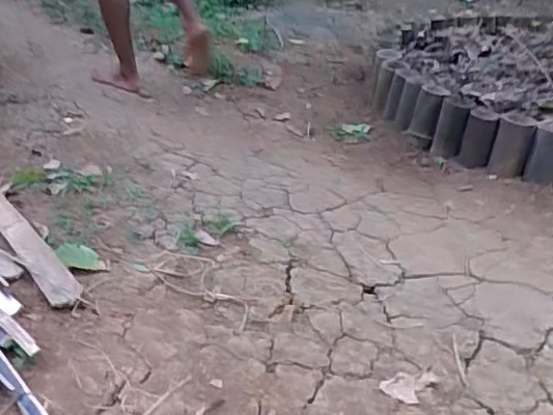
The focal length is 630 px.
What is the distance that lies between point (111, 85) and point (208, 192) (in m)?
0.877

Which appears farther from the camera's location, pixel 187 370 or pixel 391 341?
pixel 391 341

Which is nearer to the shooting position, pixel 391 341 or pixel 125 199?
pixel 391 341

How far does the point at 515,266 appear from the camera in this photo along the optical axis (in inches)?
54.30

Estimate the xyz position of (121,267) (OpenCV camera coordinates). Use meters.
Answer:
(-0.291, 0.112, 1.183)

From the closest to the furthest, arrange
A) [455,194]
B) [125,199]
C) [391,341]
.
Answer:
1. [391,341]
2. [125,199]
3. [455,194]

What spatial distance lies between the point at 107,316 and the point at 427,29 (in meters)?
1.811

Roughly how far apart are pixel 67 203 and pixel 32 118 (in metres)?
0.683

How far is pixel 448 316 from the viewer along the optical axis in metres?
1.181

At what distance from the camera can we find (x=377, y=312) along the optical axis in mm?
1171

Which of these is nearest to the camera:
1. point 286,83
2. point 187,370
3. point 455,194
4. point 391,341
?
point 187,370

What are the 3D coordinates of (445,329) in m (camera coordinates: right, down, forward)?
(0.306, 0.221, 1.145)

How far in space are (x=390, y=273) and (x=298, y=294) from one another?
22.7 centimetres

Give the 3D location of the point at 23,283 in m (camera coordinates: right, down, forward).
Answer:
(-0.451, 0.136, 1.117)

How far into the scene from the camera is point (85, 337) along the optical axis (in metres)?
1.029

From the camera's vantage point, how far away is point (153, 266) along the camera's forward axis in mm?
1194

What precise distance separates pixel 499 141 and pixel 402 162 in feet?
0.894

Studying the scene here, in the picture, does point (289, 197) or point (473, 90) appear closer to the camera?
point (289, 197)

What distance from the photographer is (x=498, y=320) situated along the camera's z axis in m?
1.194

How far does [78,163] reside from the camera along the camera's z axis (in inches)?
66.82

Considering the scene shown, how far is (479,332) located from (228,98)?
4.549 ft

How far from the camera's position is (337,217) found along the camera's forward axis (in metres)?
1.489

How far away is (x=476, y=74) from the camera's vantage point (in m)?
2.292
